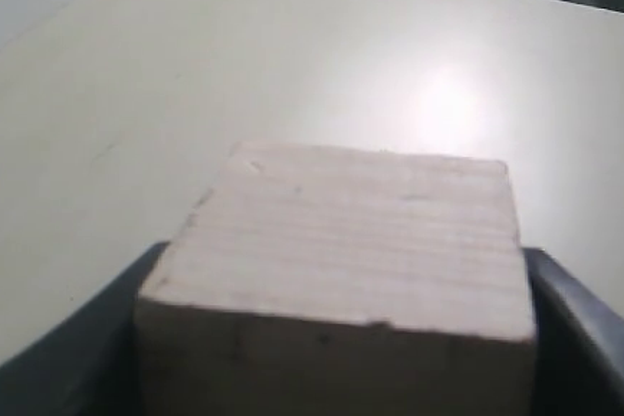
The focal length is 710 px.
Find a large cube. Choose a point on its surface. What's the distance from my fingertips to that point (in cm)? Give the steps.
Where the fingertips would meet: at (356, 296), depth ≈ 12.0 cm
Large cube: at (335, 320), depth ≈ 8.5 cm
Forward = object depth − fingertip depth = 8.5 − 12.0 = -3.5 cm
Right of the fingertips ≈ -0.3 cm
Down from the fingertips ≈ -0.6 cm
Total distance = √(forward² + right² + down²) = √((-3.5)² + (-0.3)² + (-0.6)²) = 3.6 cm
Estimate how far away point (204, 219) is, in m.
0.10
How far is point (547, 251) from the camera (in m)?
0.46
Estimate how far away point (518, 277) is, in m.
0.09
